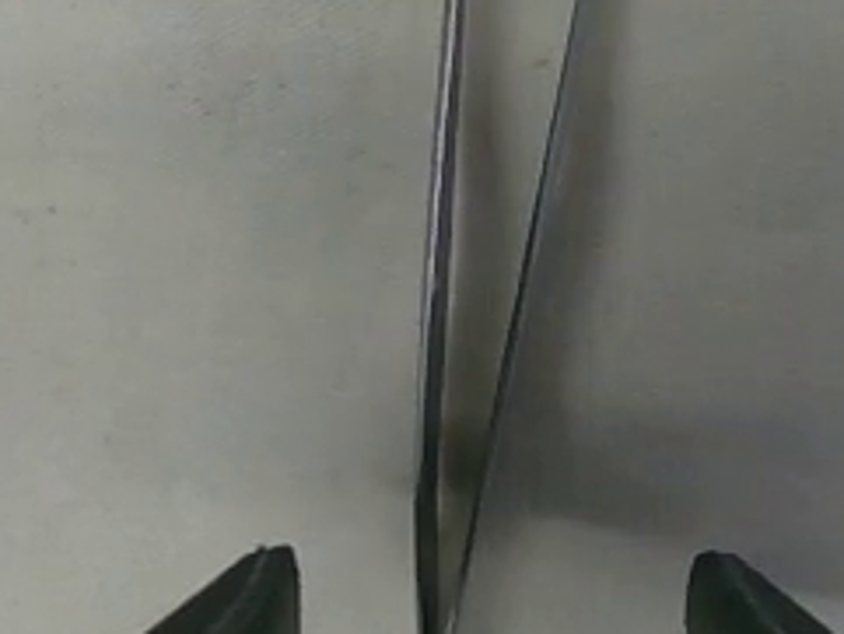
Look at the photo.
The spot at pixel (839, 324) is 0 mm above the table.
